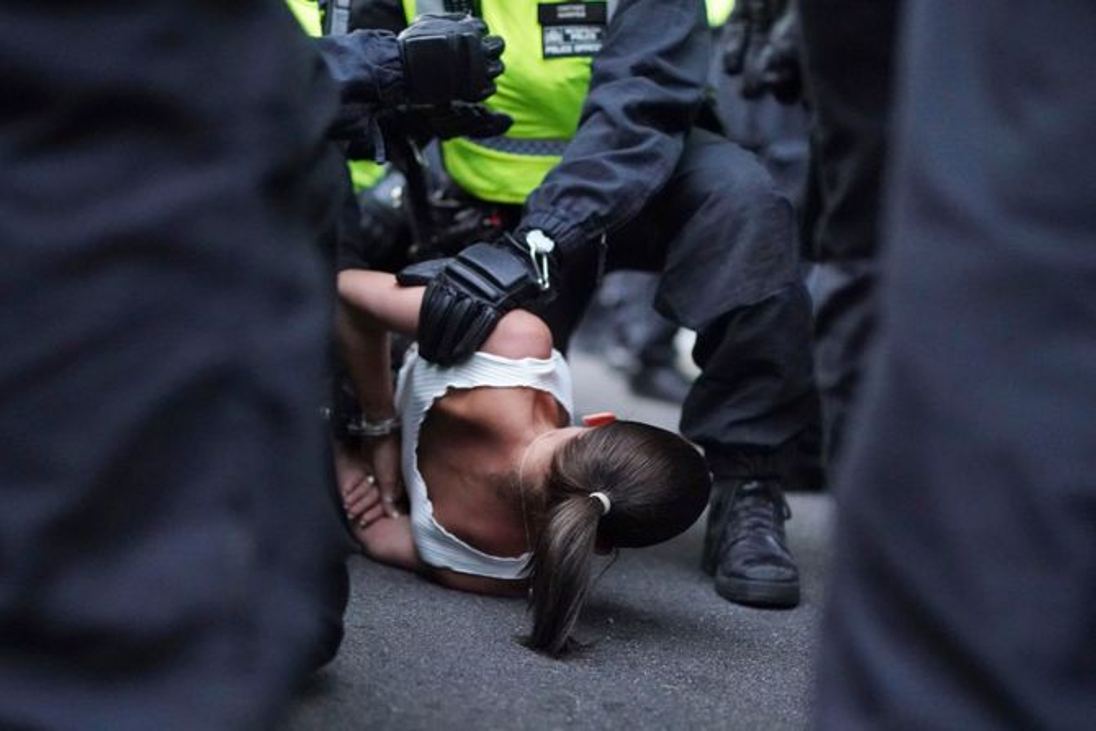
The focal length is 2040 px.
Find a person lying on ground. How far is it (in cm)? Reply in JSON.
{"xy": [499, 463], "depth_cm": 292.2}
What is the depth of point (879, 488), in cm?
189.7
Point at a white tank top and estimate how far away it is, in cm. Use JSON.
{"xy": [413, 417], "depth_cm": 301.4}
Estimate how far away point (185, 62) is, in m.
1.902
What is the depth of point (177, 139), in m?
1.913
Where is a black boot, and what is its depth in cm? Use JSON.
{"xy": [751, 543], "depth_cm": 307.5}
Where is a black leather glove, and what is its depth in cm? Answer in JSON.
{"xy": [478, 291], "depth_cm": 288.5}
